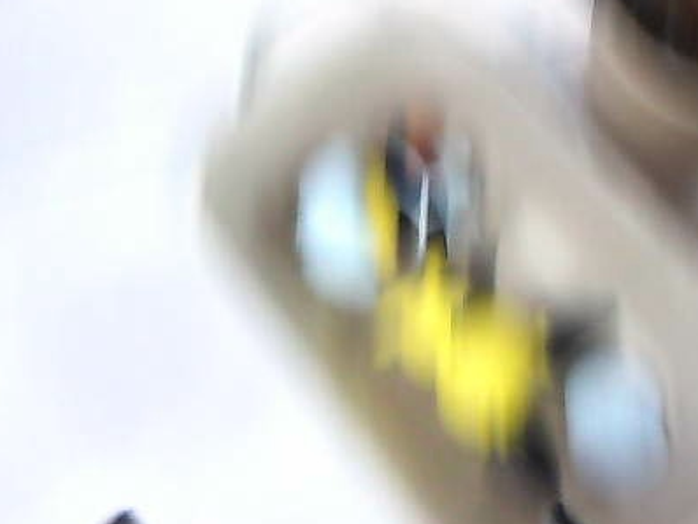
Input: The yellow doll @ (462, 344) or point (221, 167): which one is nearer the camera?
(A) point (221, 167)
(B) the yellow doll @ (462, 344)
Output: (B) the yellow doll @ (462, 344)
Input: Give the depth of point (202, 9) relative to the camera.
(A) 20 cm
(B) 31 cm
Output: (B) 31 cm
Input: The yellow doll @ (462, 344) and point (21, 417): distance?
(A) 4 cm
(B) 2 cm
(C) 15 cm
(D) 8 cm
Output: (C) 15 cm
Input: Range to point (374, 283)?
(A) 13 cm
(B) 26 cm
Output: (B) 26 cm
Input: distance camera point (518, 97)
(A) 52 cm
(B) 6 cm
(C) 26 cm
(D) 13 cm
Output: (C) 26 cm
Input: Estimate depth: point (151, 237).
(A) 52 cm
(B) 16 cm
(C) 92 cm
(D) 29 cm
Output: (D) 29 cm
Input: If I'm looking through this camera, how far away is point (21, 417)?
(A) 28 cm
(B) 8 cm
(C) 15 cm
Output: (A) 28 cm
